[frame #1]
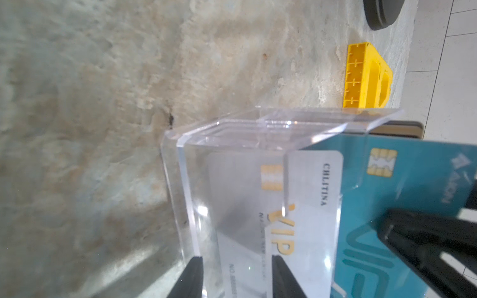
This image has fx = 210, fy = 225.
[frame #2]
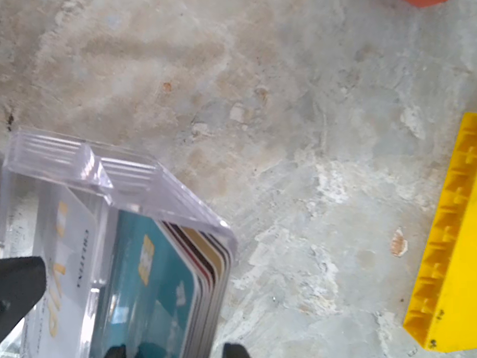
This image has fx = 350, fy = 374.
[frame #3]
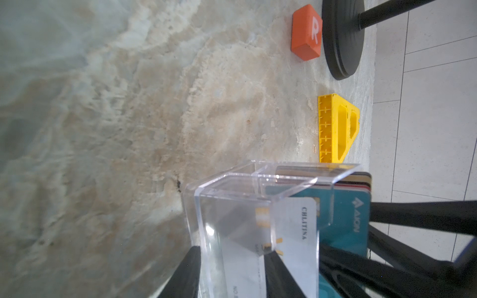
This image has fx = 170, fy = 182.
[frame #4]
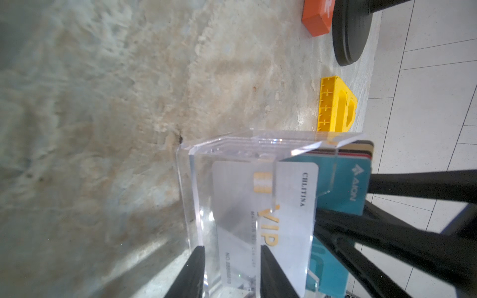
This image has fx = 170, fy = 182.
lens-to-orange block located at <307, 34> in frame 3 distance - 16 cm
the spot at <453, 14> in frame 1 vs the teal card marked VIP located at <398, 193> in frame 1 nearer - the teal card marked VIP located at <398, 193> in frame 1
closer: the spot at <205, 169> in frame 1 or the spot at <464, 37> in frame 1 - the spot at <205, 169> in frame 1
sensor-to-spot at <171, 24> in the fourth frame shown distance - 7 cm
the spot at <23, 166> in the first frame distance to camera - 6 cm
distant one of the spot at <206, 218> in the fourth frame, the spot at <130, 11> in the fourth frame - the spot at <206, 218> in the fourth frame
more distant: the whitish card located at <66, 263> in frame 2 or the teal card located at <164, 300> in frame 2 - the whitish card
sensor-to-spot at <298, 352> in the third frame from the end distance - 18 cm
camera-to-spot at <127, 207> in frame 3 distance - 8 cm
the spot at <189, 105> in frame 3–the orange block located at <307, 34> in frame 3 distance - 14 cm
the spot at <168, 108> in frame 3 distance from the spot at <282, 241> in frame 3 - 10 cm
